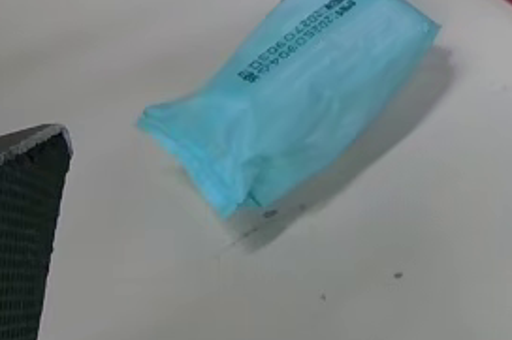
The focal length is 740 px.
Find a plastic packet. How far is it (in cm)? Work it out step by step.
Location: (341, 44)
Opposite edges: (253, 33), (348, 147)
Span in the image = sqrt((348 - 253)^2 + (147 - 33)^2) = 148 px
Real span: about 4.2 cm
Distance from the camera = focal length * real span / span in the image = 740 * 4.2 / 148 = 21.0 cm
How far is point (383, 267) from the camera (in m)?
0.19
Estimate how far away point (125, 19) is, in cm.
24.8
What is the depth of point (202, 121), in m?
0.20
